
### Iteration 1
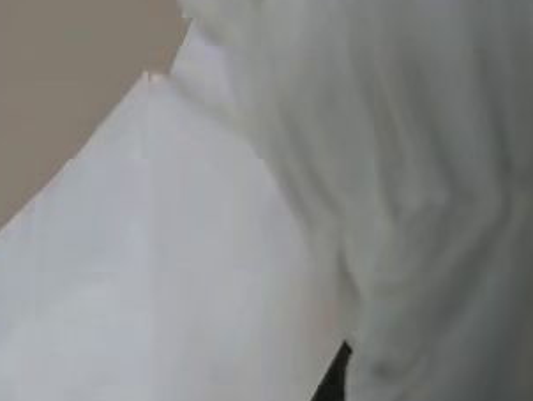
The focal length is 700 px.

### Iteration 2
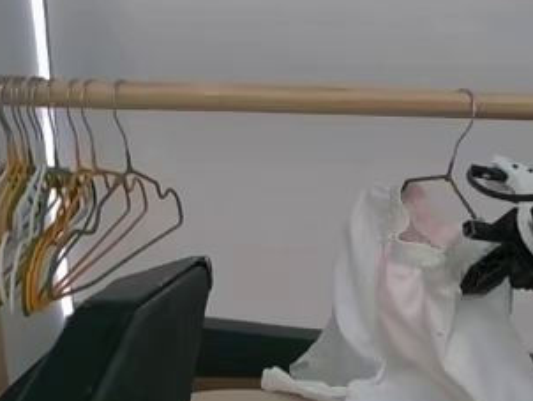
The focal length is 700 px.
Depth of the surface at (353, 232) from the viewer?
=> 760 millimetres
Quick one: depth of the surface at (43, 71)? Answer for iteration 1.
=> 227 millimetres
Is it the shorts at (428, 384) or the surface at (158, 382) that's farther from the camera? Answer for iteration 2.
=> the shorts at (428, 384)
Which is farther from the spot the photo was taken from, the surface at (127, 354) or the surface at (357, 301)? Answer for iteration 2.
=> the surface at (357, 301)
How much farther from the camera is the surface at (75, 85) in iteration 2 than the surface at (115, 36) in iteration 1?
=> 546 millimetres
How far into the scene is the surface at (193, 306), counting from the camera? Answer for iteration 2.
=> 98 millimetres
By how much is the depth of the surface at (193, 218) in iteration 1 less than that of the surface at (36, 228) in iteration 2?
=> 579 millimetres
